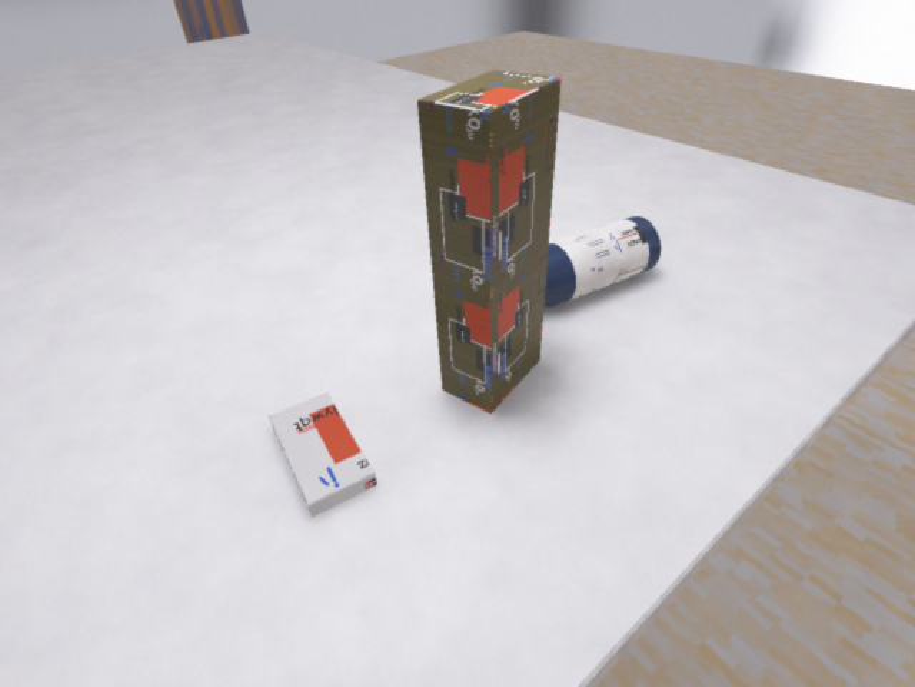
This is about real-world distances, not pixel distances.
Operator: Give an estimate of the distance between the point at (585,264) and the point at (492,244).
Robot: roughly 18.3cm
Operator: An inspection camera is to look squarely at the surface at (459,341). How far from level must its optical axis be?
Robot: roughly 0°
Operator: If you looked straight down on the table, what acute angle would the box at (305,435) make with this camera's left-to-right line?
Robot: roughly 59°
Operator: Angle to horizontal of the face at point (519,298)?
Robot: roughly 90°
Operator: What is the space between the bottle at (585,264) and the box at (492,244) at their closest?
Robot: roughly 1.9cm
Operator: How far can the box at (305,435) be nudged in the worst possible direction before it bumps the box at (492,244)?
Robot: roughly 7.8cm
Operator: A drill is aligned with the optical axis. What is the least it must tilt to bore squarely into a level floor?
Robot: roughly 51°
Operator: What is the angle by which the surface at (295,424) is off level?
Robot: roughly 0°
